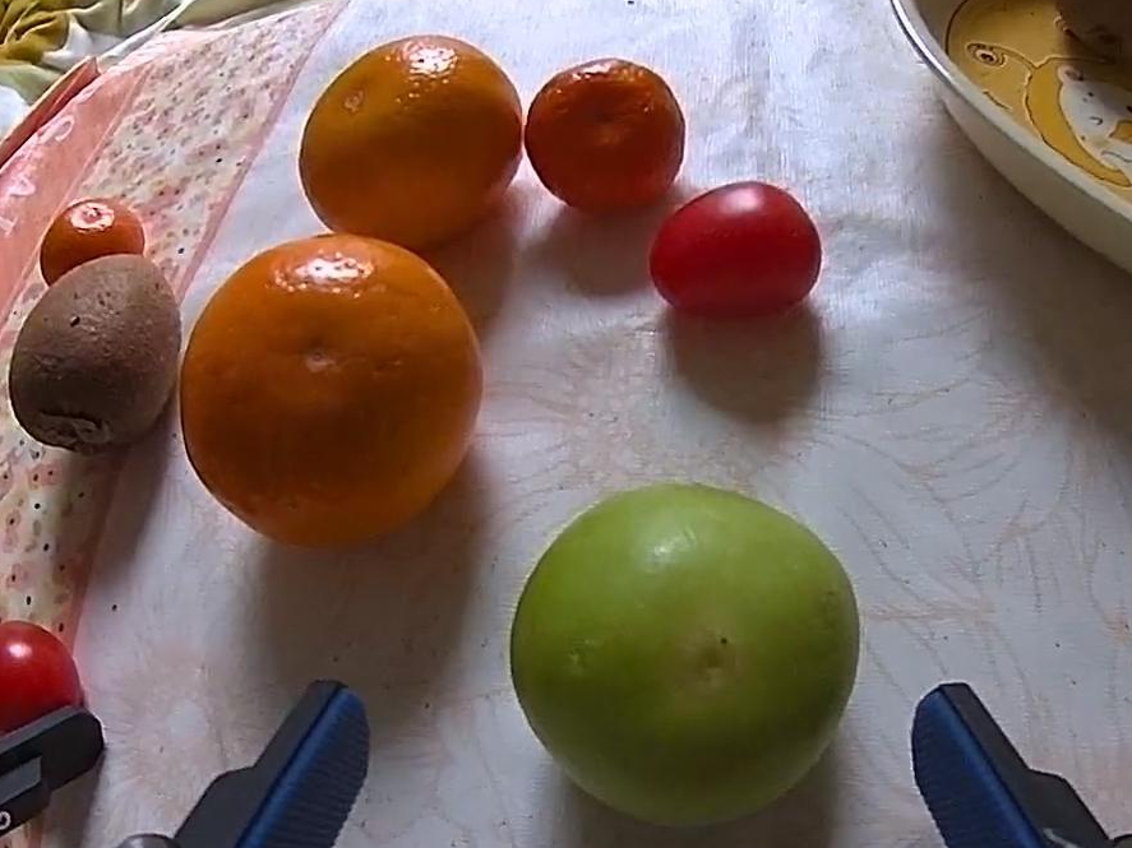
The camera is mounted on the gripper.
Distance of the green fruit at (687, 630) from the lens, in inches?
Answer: around 3.7 in
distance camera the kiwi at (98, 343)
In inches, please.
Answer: around 6.1 in
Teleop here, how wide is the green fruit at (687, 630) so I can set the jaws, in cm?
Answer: around 4.7 cm
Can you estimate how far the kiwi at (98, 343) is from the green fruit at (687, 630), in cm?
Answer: around 15.8 cm
